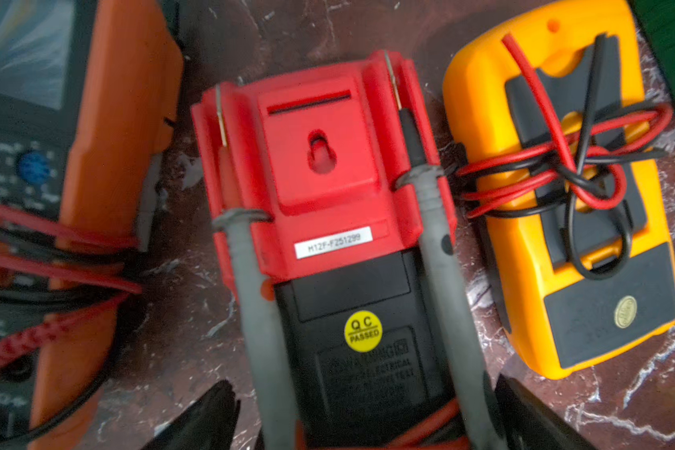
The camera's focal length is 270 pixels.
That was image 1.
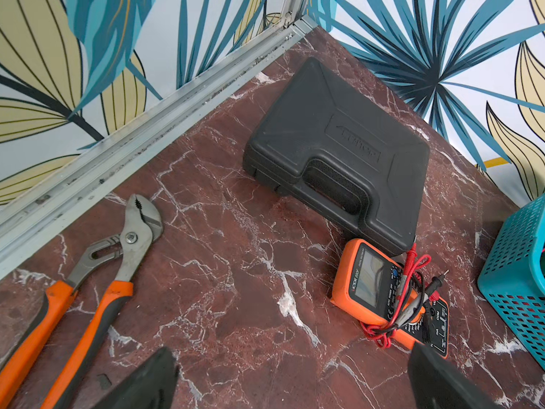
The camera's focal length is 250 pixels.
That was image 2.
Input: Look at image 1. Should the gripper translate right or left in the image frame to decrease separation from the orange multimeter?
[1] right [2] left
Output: [1] right
